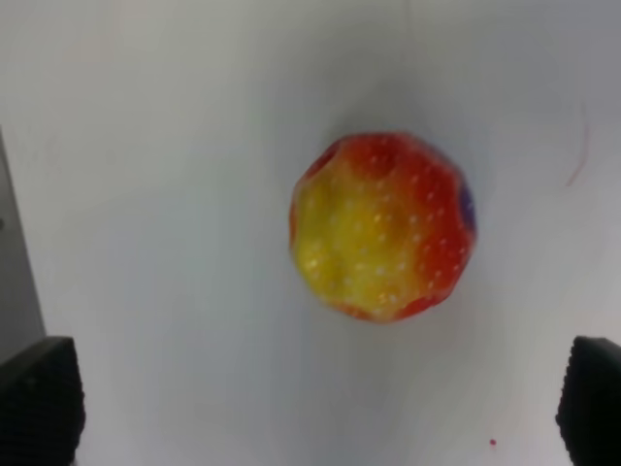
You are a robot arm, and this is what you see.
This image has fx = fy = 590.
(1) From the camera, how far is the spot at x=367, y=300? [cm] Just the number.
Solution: 19.4
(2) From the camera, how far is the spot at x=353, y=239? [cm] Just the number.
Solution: 18.8
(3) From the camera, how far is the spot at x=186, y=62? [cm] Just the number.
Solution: 25.6
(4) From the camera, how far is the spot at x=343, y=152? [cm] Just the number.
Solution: 20.1
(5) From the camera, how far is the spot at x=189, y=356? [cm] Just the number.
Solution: 26.2
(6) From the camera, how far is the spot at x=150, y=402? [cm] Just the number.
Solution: 26.6
